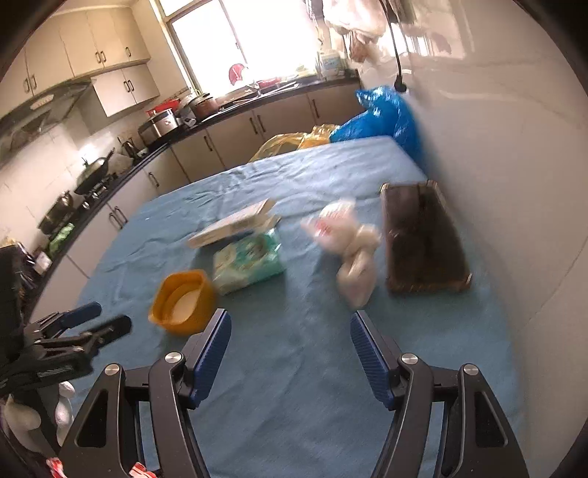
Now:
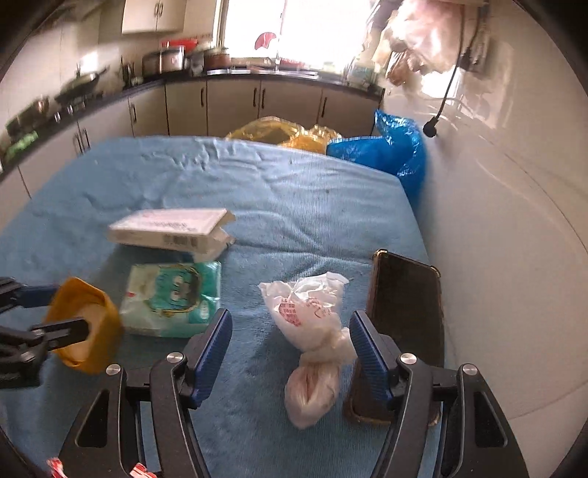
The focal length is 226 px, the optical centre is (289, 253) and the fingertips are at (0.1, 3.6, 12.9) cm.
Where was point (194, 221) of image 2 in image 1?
[248, 211]
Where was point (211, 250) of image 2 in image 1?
[266, 221]
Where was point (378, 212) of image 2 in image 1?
[378, 165]
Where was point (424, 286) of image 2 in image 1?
[427, 199]
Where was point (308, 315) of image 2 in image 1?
[335, 223]
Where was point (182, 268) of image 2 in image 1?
[250, 238]
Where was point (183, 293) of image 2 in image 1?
[255, 251]
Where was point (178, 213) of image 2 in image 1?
[235, 214]
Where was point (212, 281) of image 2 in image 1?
[273, 238]
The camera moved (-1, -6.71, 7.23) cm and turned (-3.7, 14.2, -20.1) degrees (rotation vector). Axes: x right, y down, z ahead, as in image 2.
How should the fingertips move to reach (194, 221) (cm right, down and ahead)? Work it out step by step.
In image 1: (248, 211)
Lens distortion: small
With the camera's turn undone = (248, 211) rotated by (3.7, -14.2, 20.1) degrees = (208, 169)
Disparity in y = 169 - 221 = -52 px
Pixels from centre = 169 - 253 = -84 px
Depth = (focal length · move down - pixels from centre · move ahead) / disparity = (226 · (-6.71) - (-84) · 7.23) / (-52) = (-1516.46 - (-607.32)) / (-52) = -909.14 / (-52) = 17.5 cm
Right of the camera ≈ -7.9 cm
Down from the camera ≈ -2.7 cm
From the fingertips = (right, down, depth) - fingertips = (-7.9, -2.7, 17.5) - (0.1, 3.6, 12.9) = (-8.0, -6.3, 4.6) cm
Between the fingers? no
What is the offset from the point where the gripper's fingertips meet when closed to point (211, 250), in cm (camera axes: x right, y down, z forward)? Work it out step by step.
In image 1: (266, 221)
Lens distortion: small
With the camera's turn undone = (266, 221) rotated by (3.7, -14.2, 20.1) degrees = (223, 188)
Disparity in y = 188 - 250 = -62 px
Pixels from centre = 188 - 253 = -65 px
Depth = (focal length · move down - pixels from centre · move ahead) / disparity = (226 · (-6.71) - (-65) · 7.23) / (-62) = (-1516.46 - (-469.95)) / (-62) = -1046.51 / (-62) = 16.9 cm
Right of the camera ≈ -6.1 cm
Down from the camera ≈ -0.3 cm
From the fingertips = (right, down, depth) - fingertips = (-6.1, -0.3, 16.9) - (0.1, 3.6, 12.9) = (-6.2, -3.9, 4.0) cm
Between the fingers? no
